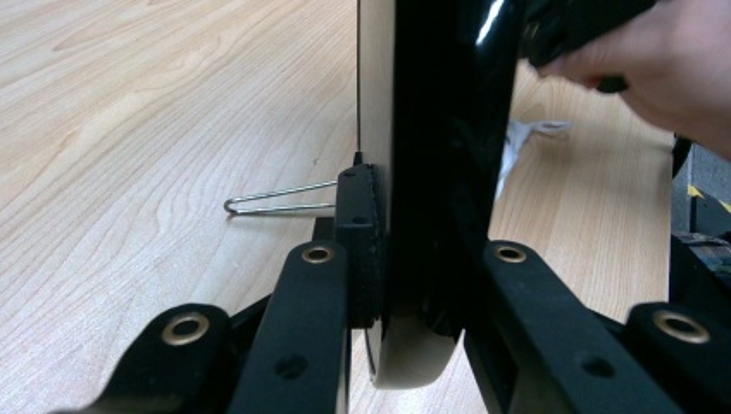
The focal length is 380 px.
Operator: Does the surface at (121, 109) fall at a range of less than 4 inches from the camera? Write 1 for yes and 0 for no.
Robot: 0
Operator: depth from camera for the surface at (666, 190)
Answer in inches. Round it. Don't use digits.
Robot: Eleven inches.
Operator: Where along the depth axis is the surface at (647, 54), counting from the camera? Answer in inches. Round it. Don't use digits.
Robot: Seven inches.
